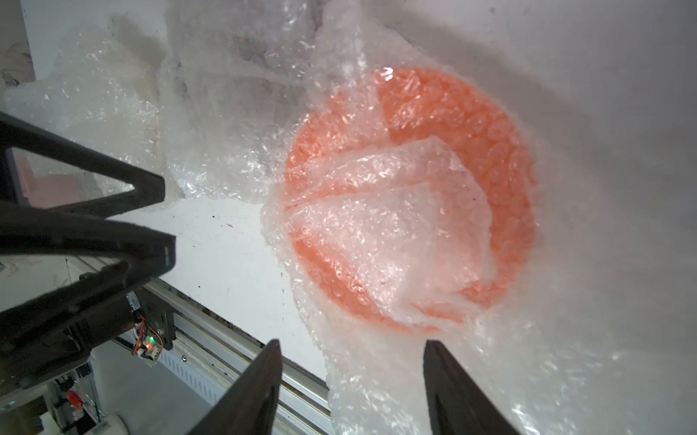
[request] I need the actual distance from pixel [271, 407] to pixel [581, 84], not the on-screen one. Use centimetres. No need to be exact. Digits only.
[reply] 19
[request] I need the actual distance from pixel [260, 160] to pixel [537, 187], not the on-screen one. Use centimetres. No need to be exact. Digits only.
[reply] 17
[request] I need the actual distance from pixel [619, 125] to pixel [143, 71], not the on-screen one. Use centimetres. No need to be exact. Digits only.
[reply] 35
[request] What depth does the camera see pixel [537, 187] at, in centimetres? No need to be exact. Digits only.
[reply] 13
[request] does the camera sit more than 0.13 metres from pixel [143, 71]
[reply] yep
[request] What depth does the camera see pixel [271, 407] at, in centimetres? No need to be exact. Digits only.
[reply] 9
